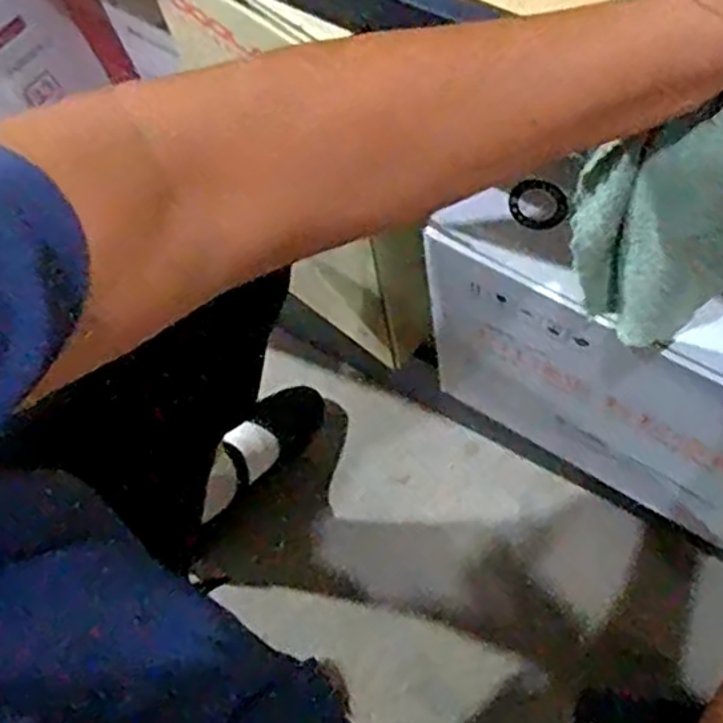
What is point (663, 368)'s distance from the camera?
51.2cm

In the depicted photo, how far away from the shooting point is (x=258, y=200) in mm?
296

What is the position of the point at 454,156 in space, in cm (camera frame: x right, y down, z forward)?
(3.8, -8.3, 30.5)

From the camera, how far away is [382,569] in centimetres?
89.3

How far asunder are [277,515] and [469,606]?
0.807 feet

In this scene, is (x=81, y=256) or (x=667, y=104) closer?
(x=81, y=256)

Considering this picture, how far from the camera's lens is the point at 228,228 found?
298 millimetres

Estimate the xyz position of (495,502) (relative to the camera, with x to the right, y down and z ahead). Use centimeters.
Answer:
(15.8, 16.2, 89.0)

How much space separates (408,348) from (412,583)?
27.2cm

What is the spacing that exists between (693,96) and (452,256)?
269 millimetres

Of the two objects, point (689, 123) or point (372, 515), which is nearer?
point (689, 123)

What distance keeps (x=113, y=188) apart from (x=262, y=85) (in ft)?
0.214

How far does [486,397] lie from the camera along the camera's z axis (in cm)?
74.1

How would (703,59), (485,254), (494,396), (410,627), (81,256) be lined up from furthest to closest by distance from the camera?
(410,627) → (494,396) → (485,254) → (703,59) → (81,256)

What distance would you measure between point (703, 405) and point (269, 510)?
0.556 metres

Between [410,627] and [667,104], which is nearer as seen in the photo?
[667,104]

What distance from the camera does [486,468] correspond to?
3.001ft

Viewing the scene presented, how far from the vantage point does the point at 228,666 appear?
336mm

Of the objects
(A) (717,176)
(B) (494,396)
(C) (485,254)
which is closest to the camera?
(A) (717,176)

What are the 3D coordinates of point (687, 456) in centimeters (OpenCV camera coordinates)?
(26.4, 7.6, 60.0)

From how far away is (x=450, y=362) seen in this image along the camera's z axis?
0.719 meters

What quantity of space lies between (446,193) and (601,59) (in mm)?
83

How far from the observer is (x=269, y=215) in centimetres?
30.0
